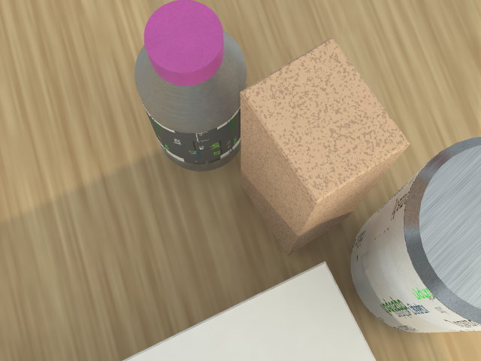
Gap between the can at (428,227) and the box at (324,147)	0.3 in
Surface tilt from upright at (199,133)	1 deg
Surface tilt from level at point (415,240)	45 deg
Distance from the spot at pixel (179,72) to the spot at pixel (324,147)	2.6 in
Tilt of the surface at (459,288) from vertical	90 deg
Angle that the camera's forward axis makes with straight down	14 deg
